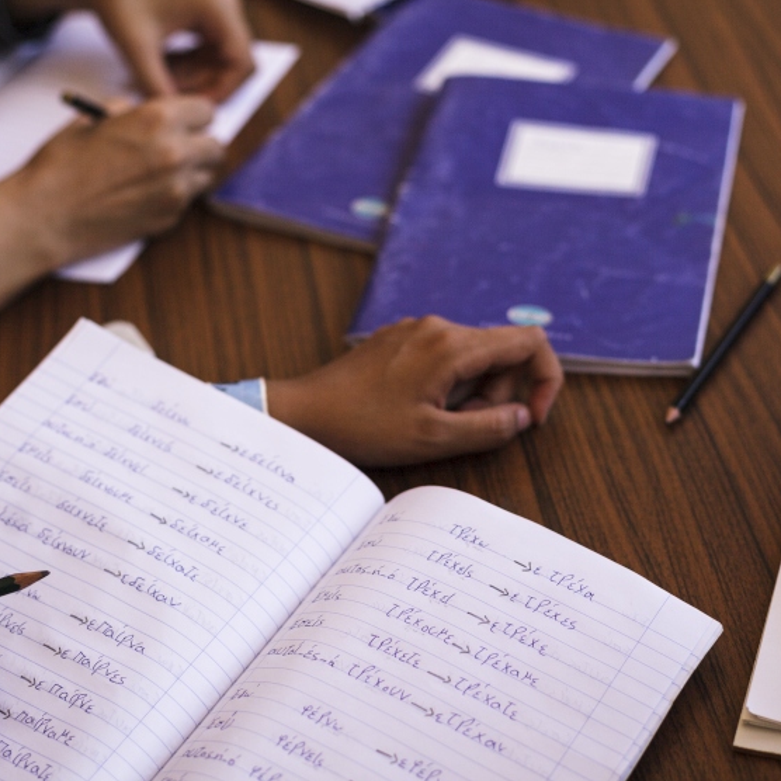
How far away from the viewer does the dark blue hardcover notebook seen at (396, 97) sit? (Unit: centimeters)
About 106.1 centimeters from the camera.
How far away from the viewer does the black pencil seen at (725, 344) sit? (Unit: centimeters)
About 87.3 centimeters from the camera.
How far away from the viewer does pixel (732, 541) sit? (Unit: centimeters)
About 78.6 centimeters from the camera.
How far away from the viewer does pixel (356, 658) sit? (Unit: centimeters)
About 72.9 centimeters from the camera.
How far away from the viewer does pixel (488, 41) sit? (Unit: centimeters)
About 110.0 centimeters from the camera.
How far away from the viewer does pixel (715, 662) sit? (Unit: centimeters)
About 74.1 centimeters from the camera.
